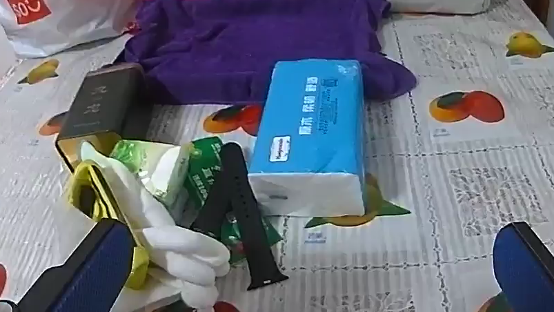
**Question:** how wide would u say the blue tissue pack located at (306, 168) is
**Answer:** approx. 8.9 centimetres

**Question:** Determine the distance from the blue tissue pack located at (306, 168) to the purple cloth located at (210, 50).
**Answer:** approx. 31.3 centimetres

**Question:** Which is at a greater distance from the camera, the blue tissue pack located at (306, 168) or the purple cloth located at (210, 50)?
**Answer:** the purple cloth

